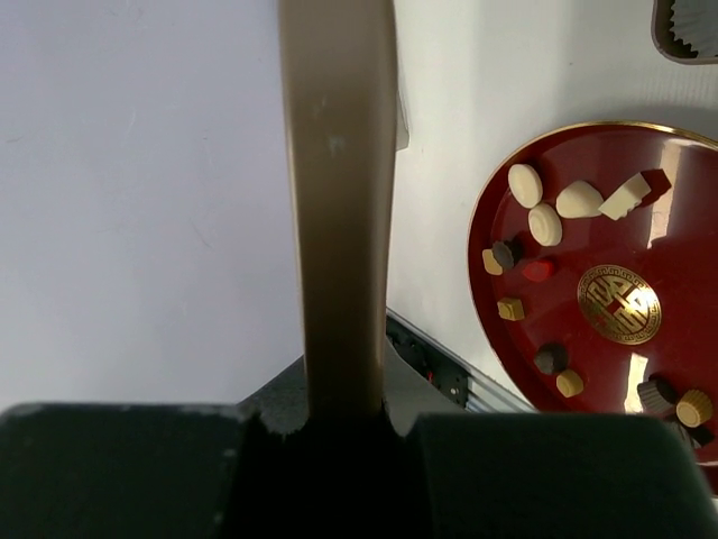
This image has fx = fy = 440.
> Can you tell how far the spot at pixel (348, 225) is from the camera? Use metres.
approx. 0.061 metres
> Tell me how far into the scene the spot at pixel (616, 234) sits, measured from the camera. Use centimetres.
approx. 33.7 centimetres
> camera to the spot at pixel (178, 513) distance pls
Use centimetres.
approx. 2.9 centimetres
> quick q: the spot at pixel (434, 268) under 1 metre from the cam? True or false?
true
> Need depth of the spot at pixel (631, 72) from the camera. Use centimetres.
approx. 29.3 centimetres
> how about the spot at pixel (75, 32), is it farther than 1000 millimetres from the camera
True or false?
false
